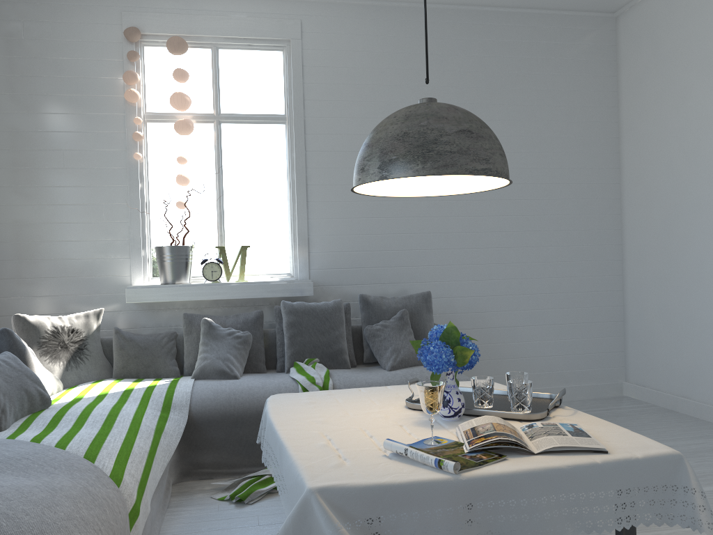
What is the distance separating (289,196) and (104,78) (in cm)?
179

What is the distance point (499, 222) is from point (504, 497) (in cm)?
431

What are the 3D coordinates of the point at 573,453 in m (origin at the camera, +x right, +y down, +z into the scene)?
(0.65, 0.52, 1.85)

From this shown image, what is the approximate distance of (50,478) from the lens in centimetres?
236

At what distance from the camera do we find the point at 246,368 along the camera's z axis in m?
4.74

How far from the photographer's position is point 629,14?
5.74 m

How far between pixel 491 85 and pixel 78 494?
16.0ft

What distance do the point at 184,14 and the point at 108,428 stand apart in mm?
3608

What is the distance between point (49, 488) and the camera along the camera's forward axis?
2.24m

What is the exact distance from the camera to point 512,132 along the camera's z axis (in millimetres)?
5762

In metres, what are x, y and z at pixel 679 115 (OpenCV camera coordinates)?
(2.69, -1.36, 5.15)

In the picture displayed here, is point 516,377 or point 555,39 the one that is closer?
point 516,377

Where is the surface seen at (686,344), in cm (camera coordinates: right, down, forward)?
(276, 55, 516)

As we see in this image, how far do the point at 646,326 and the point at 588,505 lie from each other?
4.41 metres

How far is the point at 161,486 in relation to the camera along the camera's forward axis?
3.33m

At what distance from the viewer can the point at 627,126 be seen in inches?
229

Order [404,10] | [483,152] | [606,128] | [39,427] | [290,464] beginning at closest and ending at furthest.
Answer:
[290,464]
[483,152]
[39,427]
[404,10]
[606,128]

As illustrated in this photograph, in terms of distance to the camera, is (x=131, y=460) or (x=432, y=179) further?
(x=131, y=460)

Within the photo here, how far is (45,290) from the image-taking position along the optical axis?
16.4ft

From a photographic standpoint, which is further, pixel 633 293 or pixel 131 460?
pixel 633 293

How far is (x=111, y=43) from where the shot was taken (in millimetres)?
5089

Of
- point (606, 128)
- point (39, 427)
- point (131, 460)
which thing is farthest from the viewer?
point (606, 128)

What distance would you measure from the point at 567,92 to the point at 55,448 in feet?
17.2
